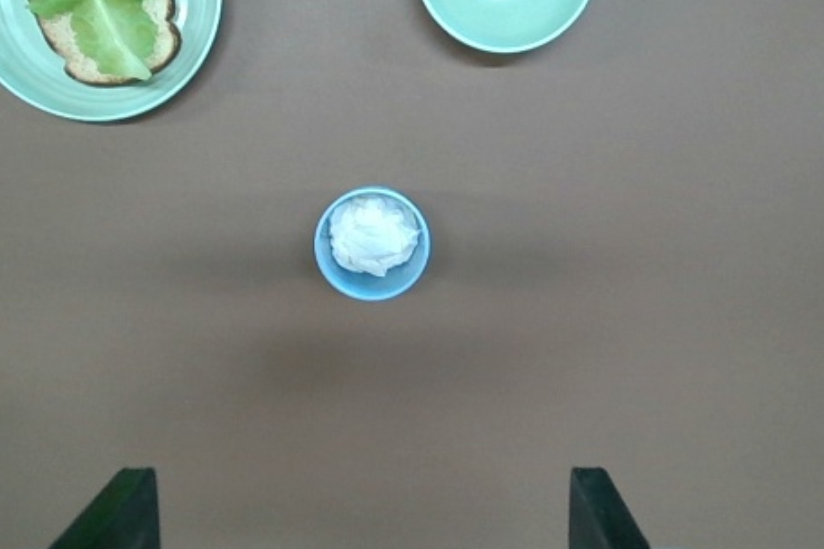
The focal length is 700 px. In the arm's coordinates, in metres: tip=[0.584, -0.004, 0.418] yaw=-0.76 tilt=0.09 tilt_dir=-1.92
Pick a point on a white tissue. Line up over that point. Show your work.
White tissue: pixel (374, 230)
Going straight down, the gripper lands at: (379, 222)
Offset right in the image ≈ -0.004 m
Offset up in the image ≈ -0.006 m
Image right, in the arm's axes = (cos(yaw), sin(yaw)) = (cos(-0.76), sin(-0.76)) = (0.725, -0.689)
Image up, in the arm's axes = (-sin(yaw), cos(yaw)) = (0.689, 0.725)
Move = offset right × image right + offset up × image up = -0.004 × (0.725, -0.689) + (-0.006) × (0.689, 0.725) = (-0.007, -0.002) m
New position = tip + move = (0.584, -0.004) + (-0.007, -0.002) = (0.577, -0.006) m
Distance to move = √((-0.007)² + (-0.002)²) = 0.007 m
Lined up before moving (within 0.02 m)? 0.007 < 0.02, so yes
